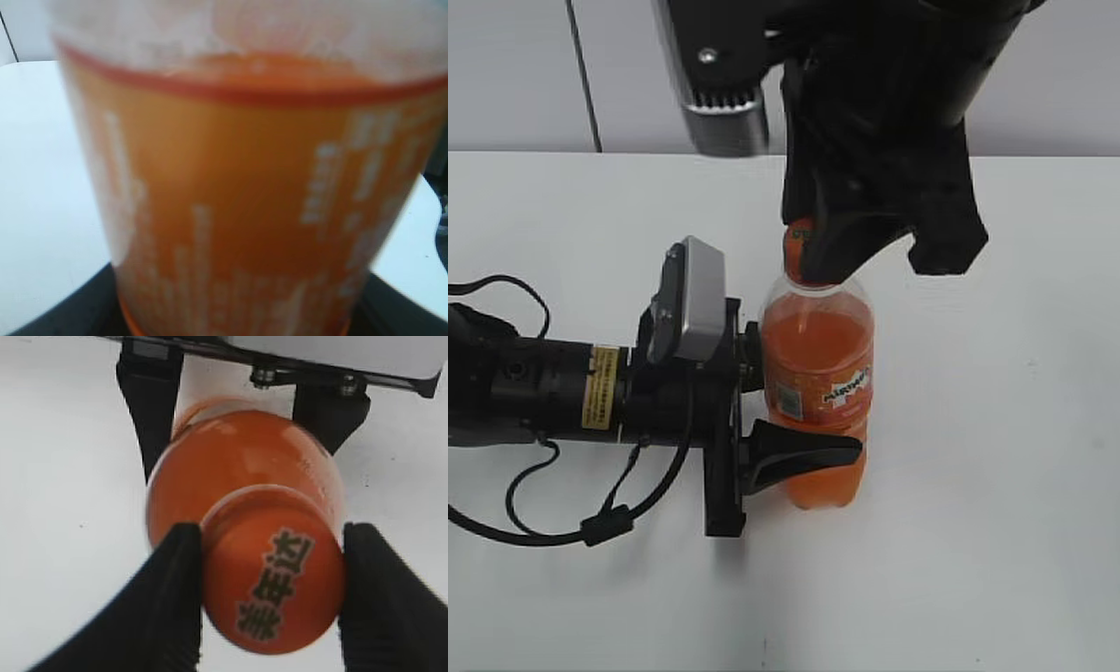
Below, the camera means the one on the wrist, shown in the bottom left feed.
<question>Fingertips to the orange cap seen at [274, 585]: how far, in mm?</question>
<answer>11 mm</answer>
